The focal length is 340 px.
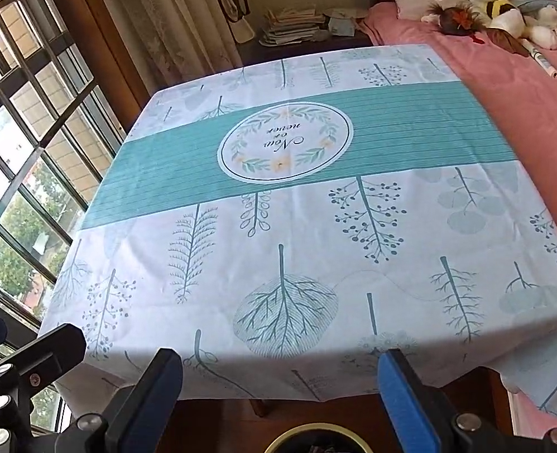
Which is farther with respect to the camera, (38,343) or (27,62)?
(27,62)

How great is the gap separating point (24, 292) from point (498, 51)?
154.1cm

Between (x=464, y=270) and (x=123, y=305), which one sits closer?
(x=464, y=270)

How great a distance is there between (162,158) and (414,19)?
1178mm

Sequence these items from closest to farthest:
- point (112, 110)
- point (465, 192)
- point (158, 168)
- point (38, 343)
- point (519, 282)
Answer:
point (38, 343)
point (519, 282)
point (465, 192)
point (158, 168)
point (112, 110)

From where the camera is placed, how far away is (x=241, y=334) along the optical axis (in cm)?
31.9

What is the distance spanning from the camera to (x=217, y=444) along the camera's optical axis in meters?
0.84

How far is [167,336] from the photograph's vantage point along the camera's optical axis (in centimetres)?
33.6

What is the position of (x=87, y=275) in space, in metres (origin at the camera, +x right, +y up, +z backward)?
(-0.272, -0.064, -0.432)

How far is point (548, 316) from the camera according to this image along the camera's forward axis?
0.25 m

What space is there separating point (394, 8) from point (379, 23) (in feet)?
0.43

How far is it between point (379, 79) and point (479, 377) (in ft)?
2.64

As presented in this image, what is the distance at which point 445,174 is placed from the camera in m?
0.39

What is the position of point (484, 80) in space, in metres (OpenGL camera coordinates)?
(0.560, 0.414, -0.762)

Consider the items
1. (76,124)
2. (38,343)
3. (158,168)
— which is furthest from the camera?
(76,124)

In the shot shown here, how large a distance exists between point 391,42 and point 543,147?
0.76 meters

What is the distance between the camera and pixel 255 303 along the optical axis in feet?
1.11

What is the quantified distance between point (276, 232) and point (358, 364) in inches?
6.83

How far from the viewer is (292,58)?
72.4 cm

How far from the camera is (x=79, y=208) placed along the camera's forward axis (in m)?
0.84

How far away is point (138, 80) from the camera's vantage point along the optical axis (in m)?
1.02

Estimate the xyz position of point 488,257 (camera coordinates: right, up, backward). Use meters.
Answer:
(0.215, -0.028, -0.304)
